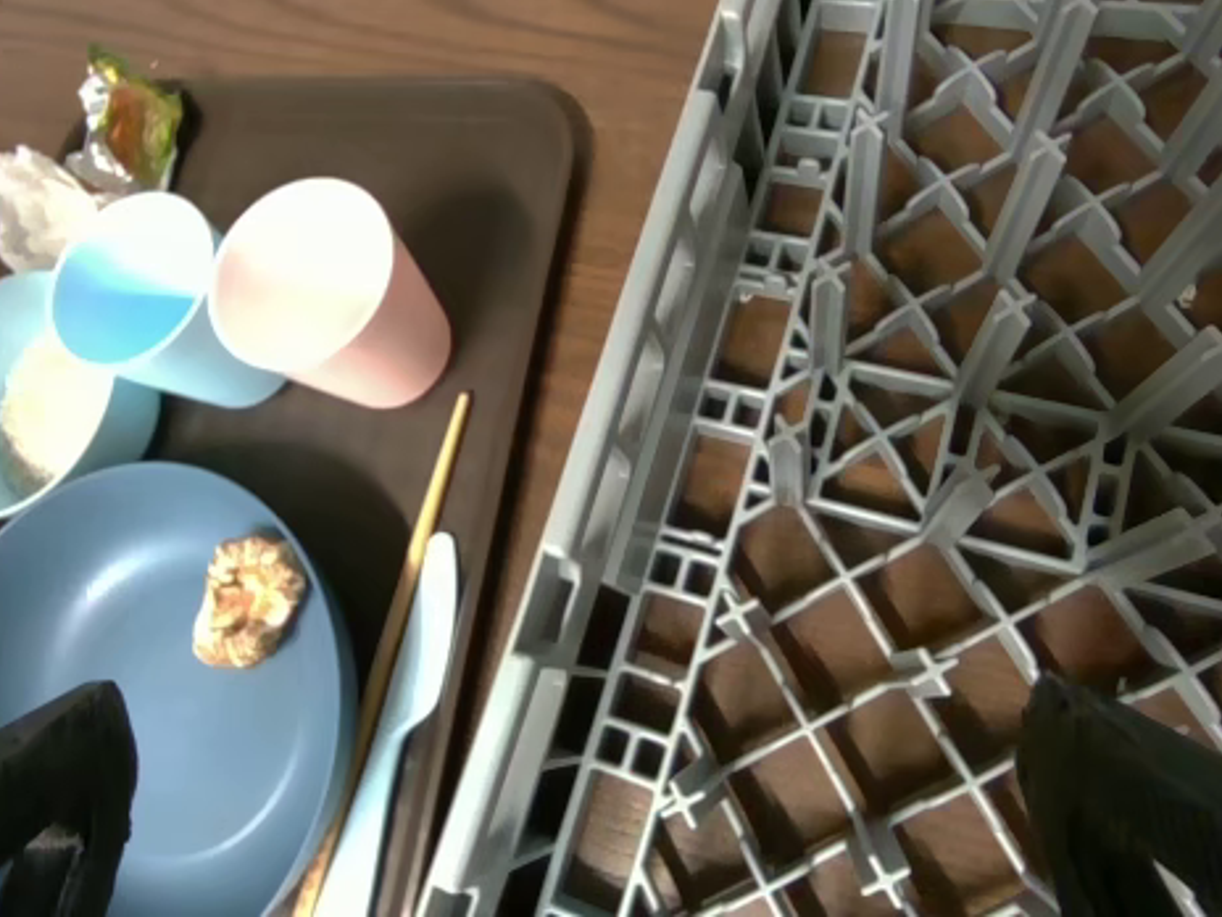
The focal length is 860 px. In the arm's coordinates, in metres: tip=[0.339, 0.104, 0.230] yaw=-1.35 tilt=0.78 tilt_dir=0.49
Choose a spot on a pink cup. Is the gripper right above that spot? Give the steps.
Pink cup: pixel (325, 309)
Going straight down, the gripper lands at: (749, 732)
Gap right in the picture ≈ -0.167 m
Gap up in the picture ≈ 0.169 m
Picture right, in the arm's axes = (cos(yaw), sin(yaw)) = (cos(-1.35), sin(-1.35)) = (0.219, -0.976)
Picture up, in the arm's axes = (-sin(yaw), cos(yaw)) = (0.976, 0.219)
Move = gap right × picture right + gap up × picture up = -0.167 × (0.219, -0.976) + 0.169 × (0.976, 0.219) = (0.128, 0.200) m
Target = tip + move = (0.339, 0.104) + (0.128, 0.200) = (0.467, 0.304) m
Distance to move = √(0.128² + 0.200²) = 0.237 m
Lined up (within 0.02 m)? 0.237 ≥ 0.02, so no
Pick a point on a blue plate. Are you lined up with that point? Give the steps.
Blue plate: pixel (75, 602)
Going straight down, the gripper lands at: (749, 732)
Gap right in the picture ≈ -0.295 m
Gap up in the picture ≈ 0.051 m
Picture right, in the arm's axes = (cos(yaw), sin(yaw)) = (cos(-1.35), sin(-1.35)) = (0.219, -0.976)
Picture up, in the arm's axes = (-sin(yaw), cos(yaw)) = (0.976, 0.219)
Move = gap right × picture right + gap up × picture up = -0.295 × (0.219, -0.976) + 0.051 × (0.976, 0.219) = (-0.015, 0.299) m
Target = tip + move = (0.339, 0.104) + (-0.015, 0.299) = (0.324, 0.403) m
Distance to move = √((-0.015)² + 0.299²) = 0.299 m
Lined up (within 0.02 m)? 0.299 ≥ 0.02, so no
